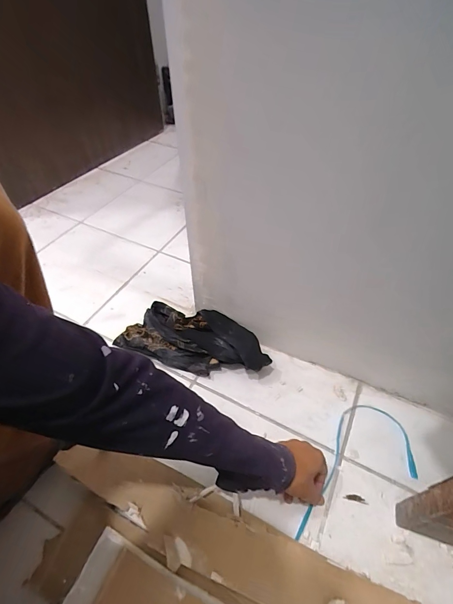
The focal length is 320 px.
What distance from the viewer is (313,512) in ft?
1.630

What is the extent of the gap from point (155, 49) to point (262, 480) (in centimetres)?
152.7

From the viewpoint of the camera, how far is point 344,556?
46.2 cm

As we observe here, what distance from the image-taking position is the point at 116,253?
91.2 cm

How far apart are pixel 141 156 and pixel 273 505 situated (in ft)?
4.483

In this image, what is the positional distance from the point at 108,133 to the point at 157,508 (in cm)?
128.4

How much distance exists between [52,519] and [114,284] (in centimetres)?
51.3

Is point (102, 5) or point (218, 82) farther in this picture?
point (102, 5)

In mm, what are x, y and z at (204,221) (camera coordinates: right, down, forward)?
(-36, -134, 529)

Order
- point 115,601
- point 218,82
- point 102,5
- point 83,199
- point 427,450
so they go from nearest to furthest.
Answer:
point 218,82 → point 115,601 → point 427,450 → point 102,5 → point 83,199

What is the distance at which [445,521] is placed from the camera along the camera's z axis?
15.70 inches

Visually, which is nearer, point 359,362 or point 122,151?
point 359,362

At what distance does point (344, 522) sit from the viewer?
490 millimetres

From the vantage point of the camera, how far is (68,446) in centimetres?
51.8

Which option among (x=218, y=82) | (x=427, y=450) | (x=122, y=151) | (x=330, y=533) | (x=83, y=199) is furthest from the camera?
(x=122, y=151)

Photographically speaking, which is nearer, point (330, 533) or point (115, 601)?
point (115, 601)

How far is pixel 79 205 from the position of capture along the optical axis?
3.620 feet

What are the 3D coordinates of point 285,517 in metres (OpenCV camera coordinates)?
(0.093, 0.338, 0.494)

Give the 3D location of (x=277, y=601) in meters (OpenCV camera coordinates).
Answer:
(0.063, 0.370, 0.389)

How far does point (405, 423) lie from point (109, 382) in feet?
1.832

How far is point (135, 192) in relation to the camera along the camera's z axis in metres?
1.153

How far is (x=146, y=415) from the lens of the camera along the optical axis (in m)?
0.321

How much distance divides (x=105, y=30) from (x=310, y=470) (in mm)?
1257
